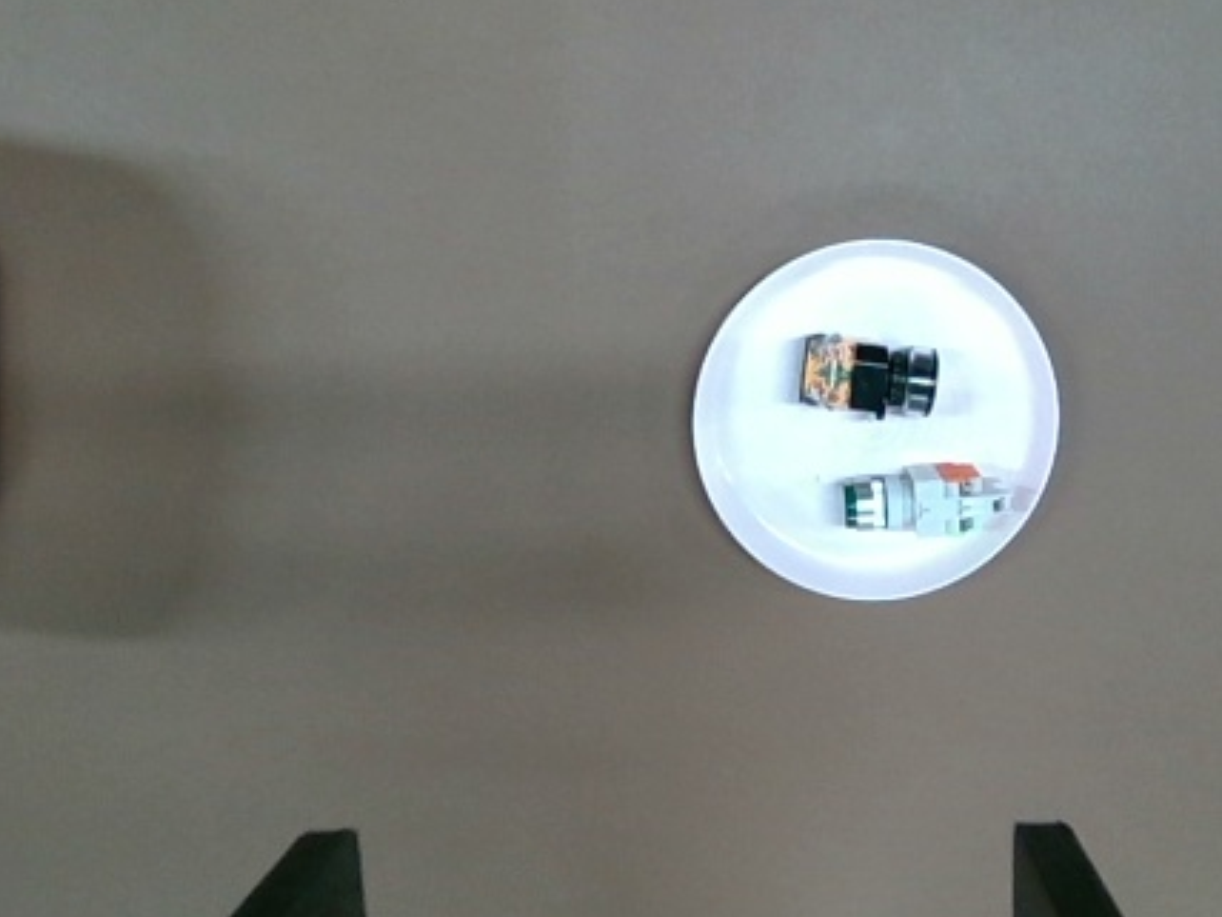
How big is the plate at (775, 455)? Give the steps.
True span ≈ 18.5 cm
Edges: (692, 419), (1057, 419)
Span in pixels = 1057 - 692 = 365 px
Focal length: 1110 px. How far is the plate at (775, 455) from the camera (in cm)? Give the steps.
Distance = focal length · true span / span in pixels = 1110 · 18.5 / 365 = 56.3 cm
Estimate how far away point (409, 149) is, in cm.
54.6
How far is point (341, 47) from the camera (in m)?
0.536
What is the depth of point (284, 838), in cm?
61.5
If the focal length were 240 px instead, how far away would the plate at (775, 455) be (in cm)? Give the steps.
Distance = focal length · true span / span in pixels = 240 · 18.5 / 365 = 12.2 cm
